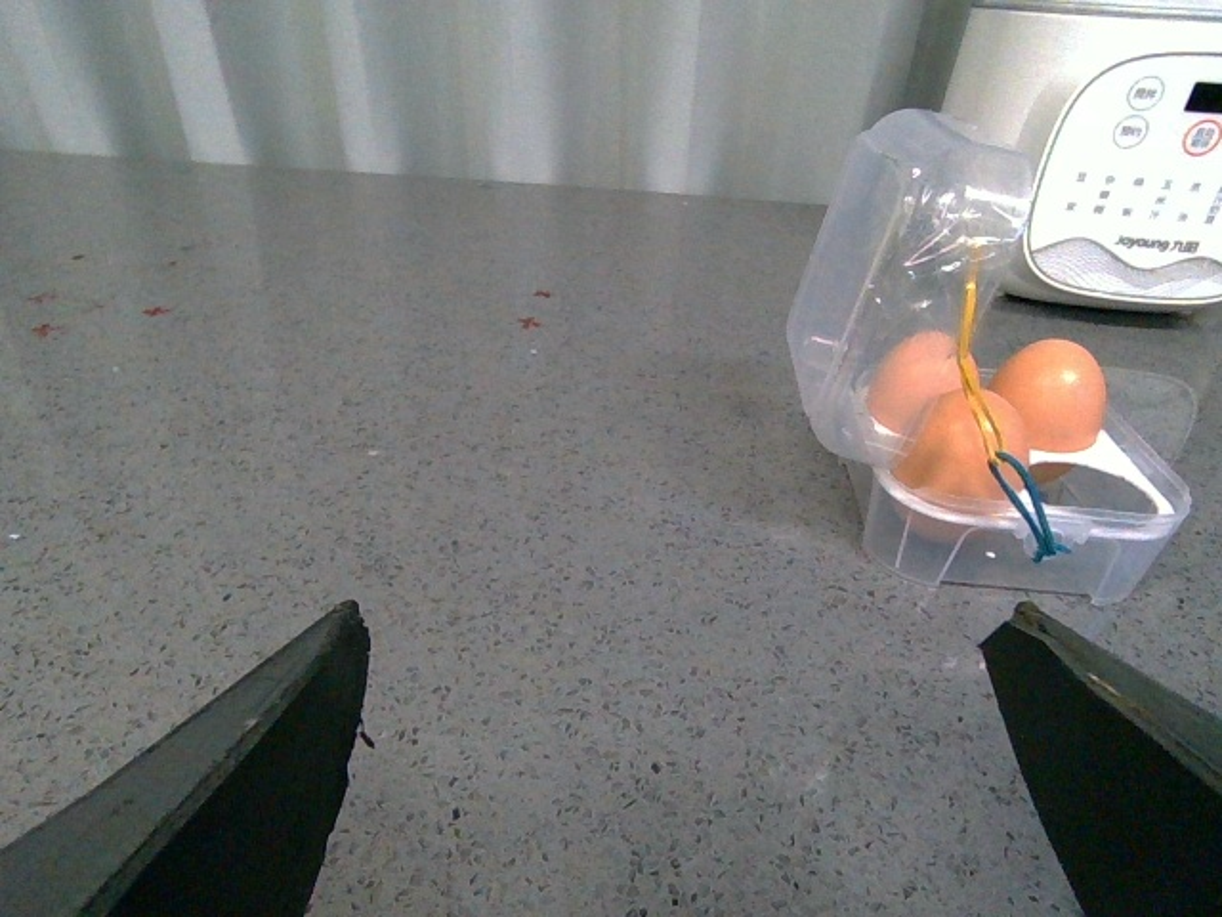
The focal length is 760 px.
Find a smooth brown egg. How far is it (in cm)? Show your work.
Pixel: (1054, 383)
Edge pixels: (1023, 347), (1093, 443)
Size in the image = √((1093 - 1023)² + (443 - 347)²) = 119 px
Physical size ≈ 4.3 cm
Distance from the camera = focal length · physical size / size in the image = 760 · 4.3 / 119 = 27.5 cm
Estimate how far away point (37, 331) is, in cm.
39.4
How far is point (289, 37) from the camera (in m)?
0.68
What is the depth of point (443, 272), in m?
0.51
